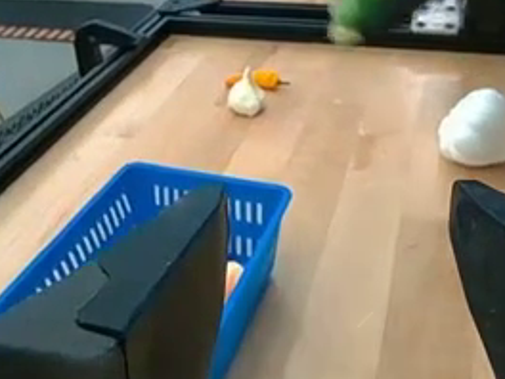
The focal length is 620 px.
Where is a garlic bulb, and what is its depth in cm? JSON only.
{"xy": [479, 142], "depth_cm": 45.2}
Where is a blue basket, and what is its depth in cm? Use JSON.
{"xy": [148, 188], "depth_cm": 39.6}
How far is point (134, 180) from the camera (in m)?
0.395
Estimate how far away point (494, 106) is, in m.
0.450
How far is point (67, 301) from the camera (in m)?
0.064
